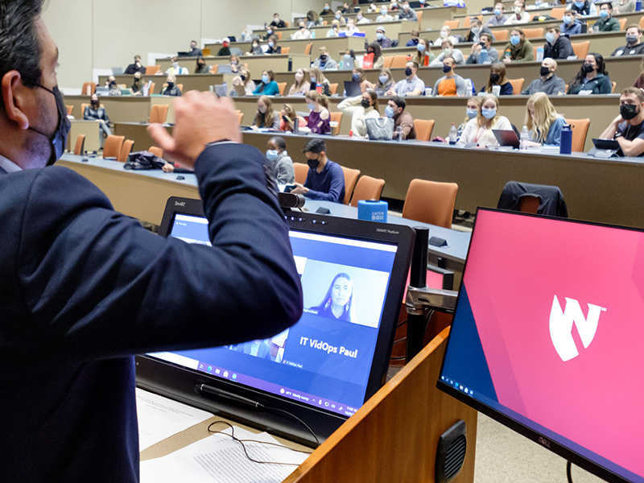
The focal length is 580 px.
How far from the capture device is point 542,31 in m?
9.12

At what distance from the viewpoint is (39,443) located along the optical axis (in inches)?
22.2

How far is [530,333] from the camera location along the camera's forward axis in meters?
0.71

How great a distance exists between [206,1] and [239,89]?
7.64m

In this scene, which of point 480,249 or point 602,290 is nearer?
point 602,290

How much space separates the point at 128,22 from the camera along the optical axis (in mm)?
14646

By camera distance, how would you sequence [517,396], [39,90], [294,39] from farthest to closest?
[294,39]
[517,396]
[39,90]

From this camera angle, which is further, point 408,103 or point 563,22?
point 563,22

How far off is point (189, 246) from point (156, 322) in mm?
74

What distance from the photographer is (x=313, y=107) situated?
698 centimetres

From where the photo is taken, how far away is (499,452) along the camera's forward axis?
218cm

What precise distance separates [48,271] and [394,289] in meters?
0.52

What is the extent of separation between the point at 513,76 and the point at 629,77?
4.54 feet

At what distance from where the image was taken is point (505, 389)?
732 millimetres

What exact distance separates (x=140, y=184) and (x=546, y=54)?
17.1ft

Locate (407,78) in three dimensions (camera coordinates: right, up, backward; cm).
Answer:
(112, 213, -758)

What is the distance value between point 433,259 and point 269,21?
16013 millimetres

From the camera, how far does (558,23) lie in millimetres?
9068

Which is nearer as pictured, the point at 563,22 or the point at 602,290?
the point at 602,290

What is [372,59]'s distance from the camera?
8982 millimetres

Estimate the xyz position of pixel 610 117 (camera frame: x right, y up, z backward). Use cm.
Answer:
(269, 115, -540)

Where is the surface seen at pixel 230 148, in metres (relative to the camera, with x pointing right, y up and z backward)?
(-0.09, 0.09, -0.58)

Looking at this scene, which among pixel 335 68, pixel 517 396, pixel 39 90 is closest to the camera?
pixel 39 90
